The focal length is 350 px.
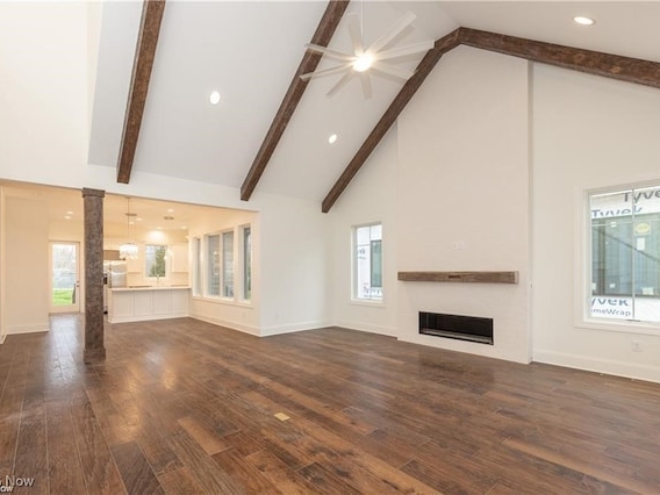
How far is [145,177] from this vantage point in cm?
572

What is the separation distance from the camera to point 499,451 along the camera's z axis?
8.30 feet

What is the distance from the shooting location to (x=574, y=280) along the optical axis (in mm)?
4454

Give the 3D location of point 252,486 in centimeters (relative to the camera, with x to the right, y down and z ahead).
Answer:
(-48, 149, 220)

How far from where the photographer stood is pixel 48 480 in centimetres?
231

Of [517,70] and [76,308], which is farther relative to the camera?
[76,308]

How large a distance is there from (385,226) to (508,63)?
11.0 ft

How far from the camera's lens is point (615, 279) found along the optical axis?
4.27m

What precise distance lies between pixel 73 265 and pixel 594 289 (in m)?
13.7

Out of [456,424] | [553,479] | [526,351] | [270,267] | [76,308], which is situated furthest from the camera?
[76,308]

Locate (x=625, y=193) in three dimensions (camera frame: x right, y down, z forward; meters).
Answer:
(3.66, -0.67, 4.21)

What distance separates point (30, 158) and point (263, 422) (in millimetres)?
4691

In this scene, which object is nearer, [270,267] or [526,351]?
[526,351]

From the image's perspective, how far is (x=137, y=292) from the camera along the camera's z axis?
362 inches

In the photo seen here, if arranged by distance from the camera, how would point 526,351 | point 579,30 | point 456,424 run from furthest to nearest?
point 526,351, point 579,30, point 456,424

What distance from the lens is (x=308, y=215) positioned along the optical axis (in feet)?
25.8

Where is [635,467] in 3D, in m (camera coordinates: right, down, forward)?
(2.06, 1.49, 2.30)

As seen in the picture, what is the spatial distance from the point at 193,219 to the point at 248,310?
13.1 ft

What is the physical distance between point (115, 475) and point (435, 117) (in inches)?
237

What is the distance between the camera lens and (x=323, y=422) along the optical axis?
3.06 metres

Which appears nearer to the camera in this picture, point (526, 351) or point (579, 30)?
point (579, 30)

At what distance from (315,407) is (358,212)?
482 centimetres

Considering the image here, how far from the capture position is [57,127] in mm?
4970
